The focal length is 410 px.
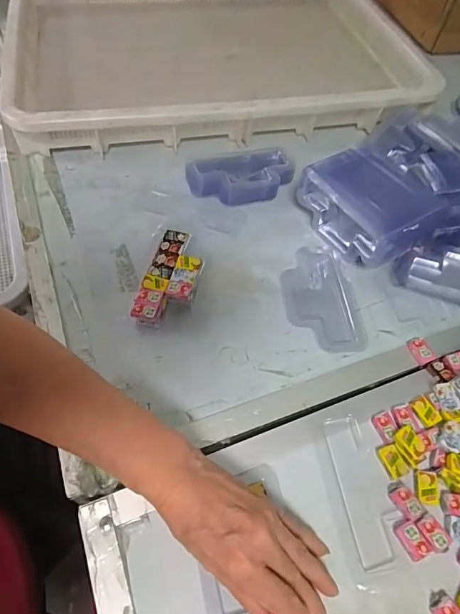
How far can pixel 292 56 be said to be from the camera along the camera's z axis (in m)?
0.715

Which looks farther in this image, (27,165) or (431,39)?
(431,39)

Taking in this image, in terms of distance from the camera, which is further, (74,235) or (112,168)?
(112,168)

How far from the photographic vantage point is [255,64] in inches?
28.54

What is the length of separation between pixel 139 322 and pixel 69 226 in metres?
0.170

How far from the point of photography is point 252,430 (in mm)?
364

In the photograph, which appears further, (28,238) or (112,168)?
(112,168)

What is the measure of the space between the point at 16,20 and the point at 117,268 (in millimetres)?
478

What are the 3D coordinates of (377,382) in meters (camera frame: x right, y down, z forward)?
(0.146, 0.075, 0.402)

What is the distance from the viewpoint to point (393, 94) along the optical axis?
0.586m

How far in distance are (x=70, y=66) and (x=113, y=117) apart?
0.756ft

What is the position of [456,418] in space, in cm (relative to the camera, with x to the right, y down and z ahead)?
(21.0, 10.4, 37.9)

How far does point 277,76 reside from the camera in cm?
74.1

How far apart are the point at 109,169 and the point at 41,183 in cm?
9.1

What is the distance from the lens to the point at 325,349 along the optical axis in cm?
42.1

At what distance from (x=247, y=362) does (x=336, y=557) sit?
0.595 feet

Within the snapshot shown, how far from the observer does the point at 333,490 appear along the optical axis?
0.343 metres

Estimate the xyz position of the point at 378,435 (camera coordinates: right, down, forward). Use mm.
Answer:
(134, 117, 367)

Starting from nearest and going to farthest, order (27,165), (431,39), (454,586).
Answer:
(454,586), (27,165), (431,39)

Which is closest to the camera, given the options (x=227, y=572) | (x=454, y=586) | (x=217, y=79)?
(x=227, y=572)

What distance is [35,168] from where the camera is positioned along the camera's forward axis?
0.545m

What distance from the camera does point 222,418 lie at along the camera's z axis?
0.370 meters

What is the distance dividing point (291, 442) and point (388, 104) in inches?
19.85
